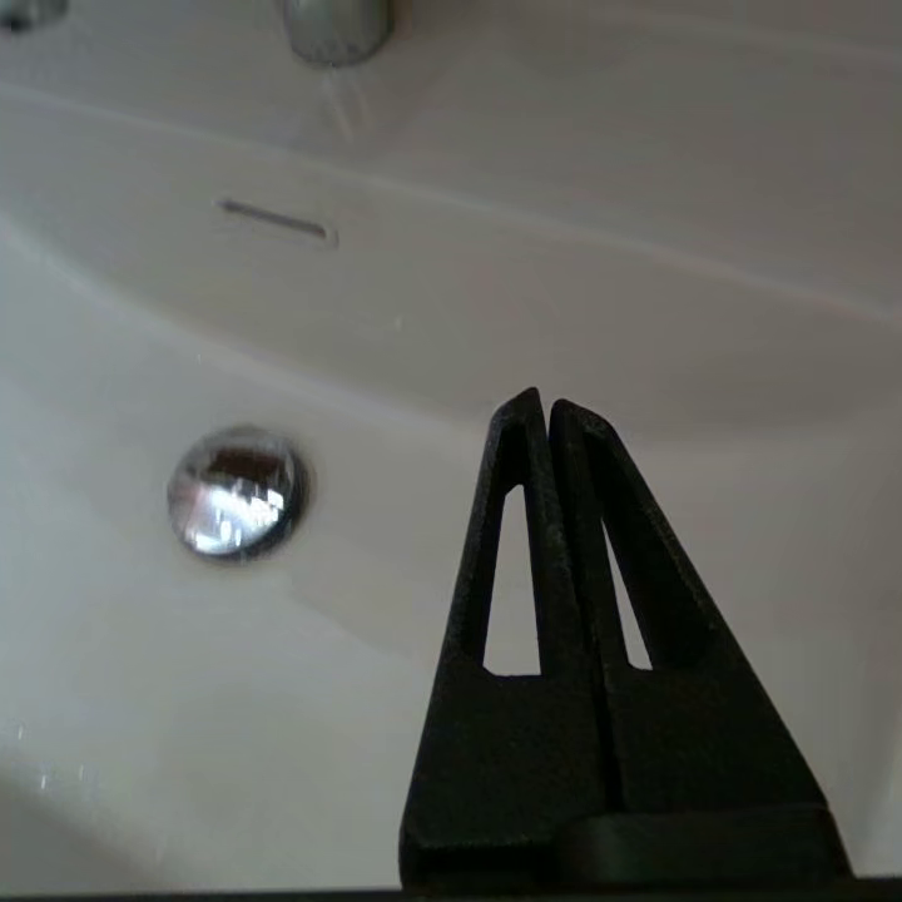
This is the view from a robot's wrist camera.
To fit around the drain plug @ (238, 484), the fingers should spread 6.9 centimeters.
